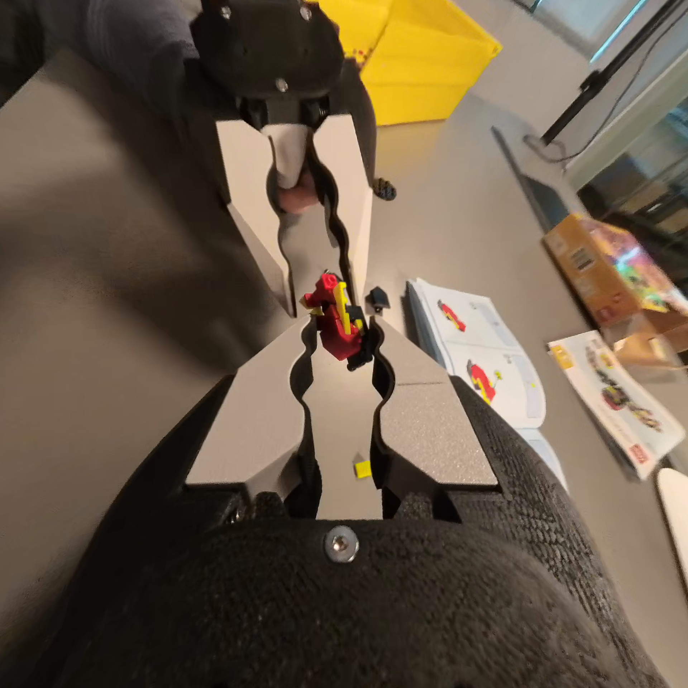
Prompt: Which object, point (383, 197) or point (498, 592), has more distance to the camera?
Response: Probably point (383, 197).

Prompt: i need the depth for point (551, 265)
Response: I'd estimate 16 in.

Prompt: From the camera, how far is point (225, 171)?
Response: Looks like 6 in.

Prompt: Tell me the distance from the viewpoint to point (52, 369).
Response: 6 in or so.

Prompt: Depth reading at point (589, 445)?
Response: It's about 10 in away.

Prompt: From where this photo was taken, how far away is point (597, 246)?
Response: 14 in or so.

